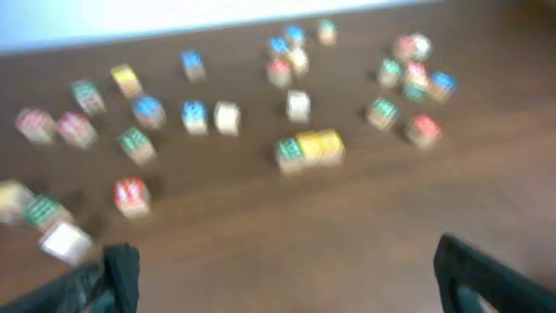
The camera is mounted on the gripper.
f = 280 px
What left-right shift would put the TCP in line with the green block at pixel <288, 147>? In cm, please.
Close to 1.5 centimetres to the right.

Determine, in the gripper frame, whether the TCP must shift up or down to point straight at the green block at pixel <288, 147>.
For pointing at the green block at pixel <288, 147>, the required vertical shift in the gripper frame is down.

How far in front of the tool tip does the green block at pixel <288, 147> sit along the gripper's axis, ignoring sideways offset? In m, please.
That'd be 0.298 metres.

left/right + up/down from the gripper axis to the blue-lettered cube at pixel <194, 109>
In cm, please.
Move the gripper 13.1 centimetres to the left and 5.3 centimetres down.

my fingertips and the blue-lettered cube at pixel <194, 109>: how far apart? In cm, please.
Estimated at 38.1 centimetres.

